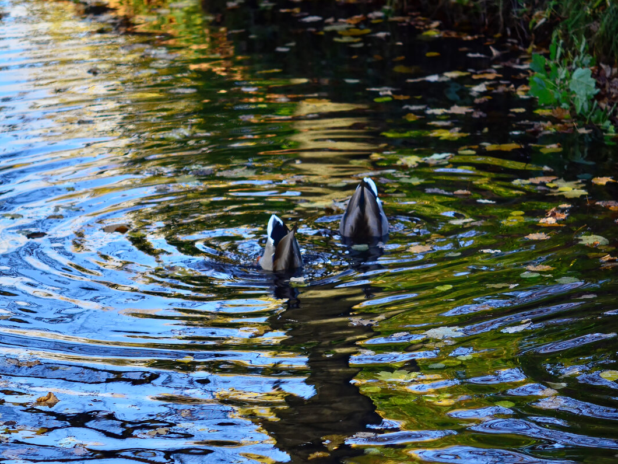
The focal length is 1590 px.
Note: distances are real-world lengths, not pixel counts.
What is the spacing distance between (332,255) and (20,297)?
3005 millimetres

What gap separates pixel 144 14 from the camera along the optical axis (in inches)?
1387

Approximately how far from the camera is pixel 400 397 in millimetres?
9807

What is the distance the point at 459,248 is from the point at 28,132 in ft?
28.4

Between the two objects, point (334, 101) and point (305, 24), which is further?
point (305, 24)

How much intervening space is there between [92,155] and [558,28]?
804 cm

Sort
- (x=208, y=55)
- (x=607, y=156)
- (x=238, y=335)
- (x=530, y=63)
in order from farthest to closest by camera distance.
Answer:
(x=208, y=55)
(x=530, y=63)
(x=607, y=156)
(x=238, y=335)

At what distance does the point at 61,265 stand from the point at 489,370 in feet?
16.0

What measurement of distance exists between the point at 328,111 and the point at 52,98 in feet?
15.9

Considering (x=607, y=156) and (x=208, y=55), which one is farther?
(x=208, y=55)

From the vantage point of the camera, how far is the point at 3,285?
13167mm

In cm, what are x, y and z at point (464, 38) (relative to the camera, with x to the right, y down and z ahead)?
(270, -336, 2752)

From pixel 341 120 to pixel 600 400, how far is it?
1124 centimetres

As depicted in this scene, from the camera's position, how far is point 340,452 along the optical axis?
8.97 meters

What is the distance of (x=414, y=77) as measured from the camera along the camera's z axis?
77.4 ft

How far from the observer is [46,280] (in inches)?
523

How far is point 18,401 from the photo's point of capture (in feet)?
33.2

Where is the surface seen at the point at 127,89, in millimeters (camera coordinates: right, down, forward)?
(-2734, -2158, 23998)

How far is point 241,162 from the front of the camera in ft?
59.8

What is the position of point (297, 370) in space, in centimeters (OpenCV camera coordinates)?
(-8, 92, 1052)

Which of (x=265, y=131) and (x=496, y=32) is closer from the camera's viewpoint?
(x=265, y=131)

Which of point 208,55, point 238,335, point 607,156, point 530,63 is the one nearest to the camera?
point 238,335

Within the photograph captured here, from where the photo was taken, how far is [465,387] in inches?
390
